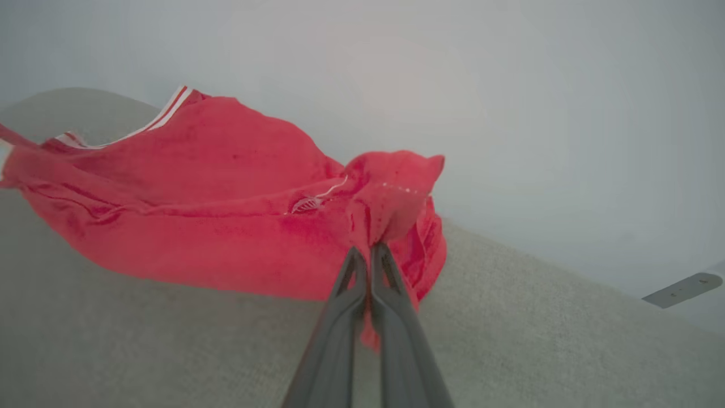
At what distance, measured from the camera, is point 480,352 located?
21.9 centimetres

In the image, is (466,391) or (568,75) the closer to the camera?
(466,391)

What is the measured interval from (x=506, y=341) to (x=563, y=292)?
8.9 centimetres

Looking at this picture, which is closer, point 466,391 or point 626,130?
point 466,391

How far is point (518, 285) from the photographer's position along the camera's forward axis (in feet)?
0.866

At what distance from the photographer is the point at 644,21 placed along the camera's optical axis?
0.210 m

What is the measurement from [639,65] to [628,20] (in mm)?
44

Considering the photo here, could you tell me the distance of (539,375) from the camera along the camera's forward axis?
0.213 metres

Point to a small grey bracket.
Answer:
(682, 289)

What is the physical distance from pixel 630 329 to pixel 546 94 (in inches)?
9.38

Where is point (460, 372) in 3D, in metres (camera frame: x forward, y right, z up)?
(0.207, 0.075, -0.127)

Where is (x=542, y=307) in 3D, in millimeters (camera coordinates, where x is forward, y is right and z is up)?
(251, 166, -95)

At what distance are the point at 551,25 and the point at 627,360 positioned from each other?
0.972ft

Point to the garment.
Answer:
(226, 187)

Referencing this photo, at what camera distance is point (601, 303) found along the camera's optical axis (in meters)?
0.263

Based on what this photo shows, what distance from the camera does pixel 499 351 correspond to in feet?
0.726

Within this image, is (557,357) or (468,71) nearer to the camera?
(557,357)

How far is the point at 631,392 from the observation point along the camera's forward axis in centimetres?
21.3

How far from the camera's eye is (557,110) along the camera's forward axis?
288mm
